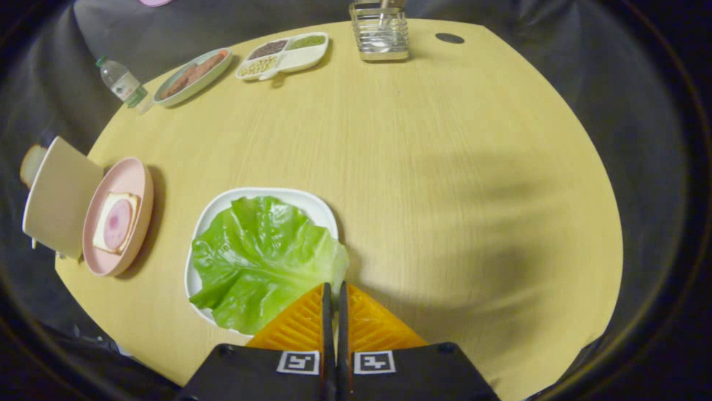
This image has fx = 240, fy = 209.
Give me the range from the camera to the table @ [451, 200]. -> 0.195 metres.
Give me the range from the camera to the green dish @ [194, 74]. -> 0.357 metres.
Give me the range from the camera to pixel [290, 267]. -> 0.162 metres.
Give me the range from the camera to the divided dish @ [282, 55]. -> 0.323 metres.
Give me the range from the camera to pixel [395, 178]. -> 0.210 metres.
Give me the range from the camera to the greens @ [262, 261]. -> 0.164 metres.
